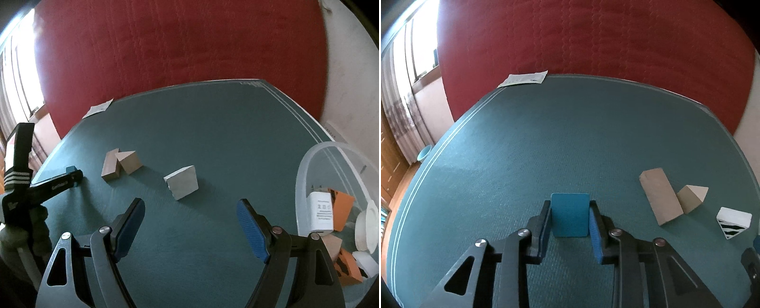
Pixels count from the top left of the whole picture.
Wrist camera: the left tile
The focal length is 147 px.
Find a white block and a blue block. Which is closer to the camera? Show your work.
White block: pixel (182, 182), depth ≈ 14.4 cm
Blue block: pixel (70, 169), depth ≈ 19.8 cm
Depths: 14.4 < 19.8
Closer: white block
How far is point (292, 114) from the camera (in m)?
0.26
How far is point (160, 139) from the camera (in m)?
0.25
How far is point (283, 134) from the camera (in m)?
0.21
